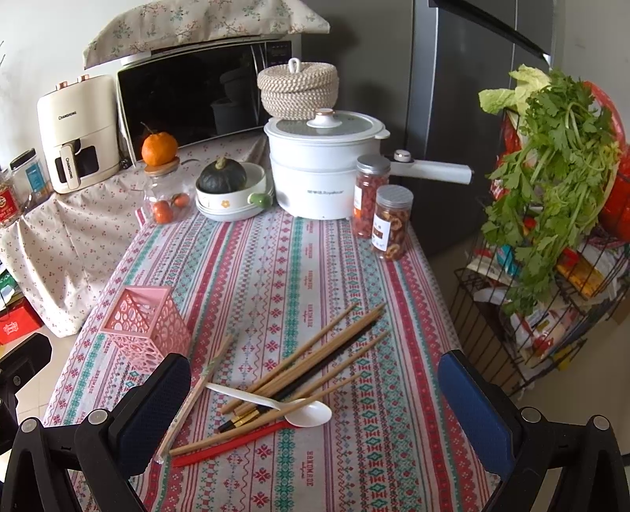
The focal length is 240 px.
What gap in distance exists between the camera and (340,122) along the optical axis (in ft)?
1.726

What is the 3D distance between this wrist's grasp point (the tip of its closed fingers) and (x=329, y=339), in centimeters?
25.4

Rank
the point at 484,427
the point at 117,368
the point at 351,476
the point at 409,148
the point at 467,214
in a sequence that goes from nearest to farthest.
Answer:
the point at 484,427 → the point at 351,476 → the point at 117,368 → the point at 409,148 → the point at 467,214

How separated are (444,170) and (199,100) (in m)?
0.614

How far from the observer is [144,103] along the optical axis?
507 mm

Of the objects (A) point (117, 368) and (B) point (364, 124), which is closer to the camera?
(A) point (117, 368)

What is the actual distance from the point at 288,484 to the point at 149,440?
23.4 cm

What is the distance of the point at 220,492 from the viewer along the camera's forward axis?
0.697ft

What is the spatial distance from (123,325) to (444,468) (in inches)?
16.23

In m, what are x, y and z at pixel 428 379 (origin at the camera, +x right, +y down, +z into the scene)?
(0.141, 0.143, 0.314)

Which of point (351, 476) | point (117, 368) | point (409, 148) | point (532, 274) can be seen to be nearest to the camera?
point (351, 476)

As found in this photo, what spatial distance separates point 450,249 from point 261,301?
787 mm

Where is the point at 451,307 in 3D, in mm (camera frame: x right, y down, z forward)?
(341, 109, 649)

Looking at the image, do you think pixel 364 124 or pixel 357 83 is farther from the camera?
pixel 357 83

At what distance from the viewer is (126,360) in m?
0.330

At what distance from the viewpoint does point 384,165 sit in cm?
45.2

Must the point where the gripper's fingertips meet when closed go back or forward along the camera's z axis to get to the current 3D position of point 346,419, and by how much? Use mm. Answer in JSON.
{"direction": "forward", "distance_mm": 158}

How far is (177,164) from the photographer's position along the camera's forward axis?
0.548 meters

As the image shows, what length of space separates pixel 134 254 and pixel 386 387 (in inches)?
20.68

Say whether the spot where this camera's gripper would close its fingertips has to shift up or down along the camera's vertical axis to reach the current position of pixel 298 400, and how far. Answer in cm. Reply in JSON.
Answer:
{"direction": "down", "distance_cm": 11.7}

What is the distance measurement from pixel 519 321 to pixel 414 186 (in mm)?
433

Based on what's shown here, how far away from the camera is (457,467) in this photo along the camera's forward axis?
0.728 feet

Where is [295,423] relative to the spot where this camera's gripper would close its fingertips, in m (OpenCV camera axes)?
(-0.024, 0.137, 0.148)

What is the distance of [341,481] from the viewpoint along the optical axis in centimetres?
22.6

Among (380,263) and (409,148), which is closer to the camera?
(380,263)

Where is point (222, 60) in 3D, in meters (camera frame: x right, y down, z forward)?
(-0.232, -0.510, 0.548)

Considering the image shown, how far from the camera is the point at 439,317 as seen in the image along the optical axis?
0.390 m
